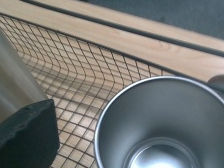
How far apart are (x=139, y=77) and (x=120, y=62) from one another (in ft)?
0.120

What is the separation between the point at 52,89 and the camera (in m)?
0.291

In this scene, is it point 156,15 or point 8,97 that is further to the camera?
point 156,15

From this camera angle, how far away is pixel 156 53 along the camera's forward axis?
302mm

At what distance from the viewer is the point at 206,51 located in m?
0.136

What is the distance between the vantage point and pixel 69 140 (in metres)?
0.244

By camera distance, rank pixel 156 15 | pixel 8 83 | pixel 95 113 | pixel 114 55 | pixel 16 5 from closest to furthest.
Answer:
pixel 8 83 → pixel 95 113 → pixel 114 55 → pixel 16 5 → pixel 156 15

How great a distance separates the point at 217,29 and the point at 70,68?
118.1cm

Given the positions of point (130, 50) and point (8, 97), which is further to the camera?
point (130, 50)

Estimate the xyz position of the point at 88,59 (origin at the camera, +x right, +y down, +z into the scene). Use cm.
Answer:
(-3.1, -3.4, 31.3)

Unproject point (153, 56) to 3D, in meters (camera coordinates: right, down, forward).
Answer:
(0.058, -0.038, 0.299)

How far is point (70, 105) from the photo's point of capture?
271mm

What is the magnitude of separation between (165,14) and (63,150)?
131.1cm

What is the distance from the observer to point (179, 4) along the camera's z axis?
1.410 meters

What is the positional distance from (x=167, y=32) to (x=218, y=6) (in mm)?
1259

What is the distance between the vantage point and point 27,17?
39.8 cm

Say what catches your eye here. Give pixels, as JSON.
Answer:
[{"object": "wire basket", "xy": [84, 79]}, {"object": "upright steel cup", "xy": [168, 147]}]

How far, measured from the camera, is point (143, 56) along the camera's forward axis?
11.89 inches
